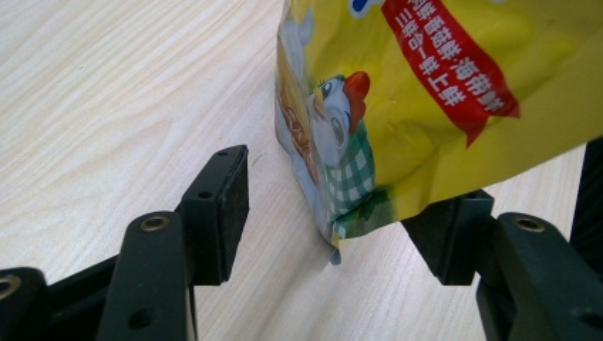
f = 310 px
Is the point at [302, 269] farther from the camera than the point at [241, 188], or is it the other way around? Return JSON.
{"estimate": "point at [302, 269]"}

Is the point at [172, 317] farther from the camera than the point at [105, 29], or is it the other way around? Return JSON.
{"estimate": "point at [105, 29]"}

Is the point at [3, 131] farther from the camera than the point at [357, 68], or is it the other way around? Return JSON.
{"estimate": "point at [3, 131]"}

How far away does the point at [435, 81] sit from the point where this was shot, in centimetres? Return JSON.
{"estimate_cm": 6.5}

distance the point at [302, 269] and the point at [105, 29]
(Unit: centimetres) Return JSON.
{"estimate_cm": 21.0}

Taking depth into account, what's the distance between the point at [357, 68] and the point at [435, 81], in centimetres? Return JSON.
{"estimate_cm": 2.8}

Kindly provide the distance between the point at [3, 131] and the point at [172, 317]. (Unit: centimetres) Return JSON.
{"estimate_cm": 19.5}

